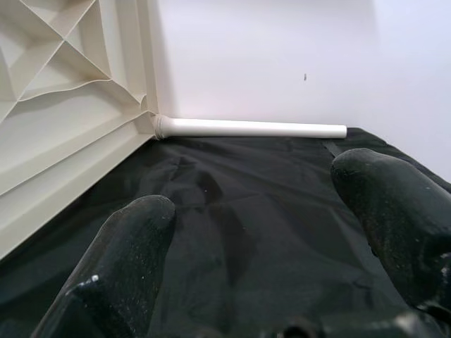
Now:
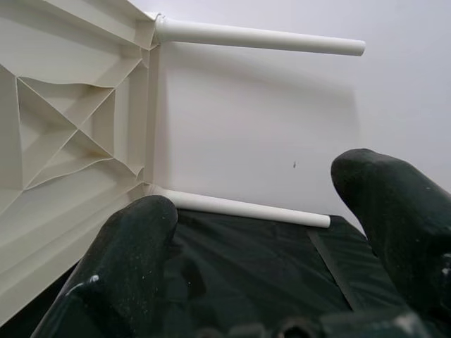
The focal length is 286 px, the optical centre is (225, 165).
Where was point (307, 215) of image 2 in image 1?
[322, 126]
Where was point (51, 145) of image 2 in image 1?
[38, 57]
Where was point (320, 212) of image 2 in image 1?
[336, 123]
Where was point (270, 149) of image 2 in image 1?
[277, 60]
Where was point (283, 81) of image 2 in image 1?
out of view
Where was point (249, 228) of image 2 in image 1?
[263, 145]
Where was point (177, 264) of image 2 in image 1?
[192, 178]
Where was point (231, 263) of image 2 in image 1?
[247, 174]
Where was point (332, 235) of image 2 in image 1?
[349, 143]
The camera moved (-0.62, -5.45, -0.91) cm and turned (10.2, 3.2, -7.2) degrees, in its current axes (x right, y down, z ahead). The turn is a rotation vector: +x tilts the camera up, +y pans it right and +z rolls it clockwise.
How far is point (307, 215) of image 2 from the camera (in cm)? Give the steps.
In image 1: (322, 126)
Lens distortion: small
Without the rotation = (322, 126) rotated by (-10.2, -3.2, 7.2) degrees = (305, 188)
Disparity in y = 188 - 215 = -27 px
Pixels from centre = 188 - 165 = 23 px
Depth = (focal length * move down - pixels from centre * move ahead) / disparity = (286 * (-5.45) - 23 * (-0.91)) / (-27) = (-1558.7 - (-20.93)) / (-27) = -1537.77 / (-27) = 57.0 cm
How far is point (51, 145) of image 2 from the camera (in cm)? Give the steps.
In image 1: (38, 57)
Lens distortion: small
Without the rotation = (38, 57) rotated by (-10.2, -3.2, 7.2) degrees = (38, 87)
Disparity in y = 87 - 145 = -58 px
Pixels from centre = 87 - 165 = -78 px
Depth = (focal length * move down - pixels from centre * move ahead) / disparity = (286 * (-5.45) - (-78) * (-0.91)) / (-58) = (-1558.7 - 70.98) / (-58) = -1629.68 / (-58) = 28.1 cm
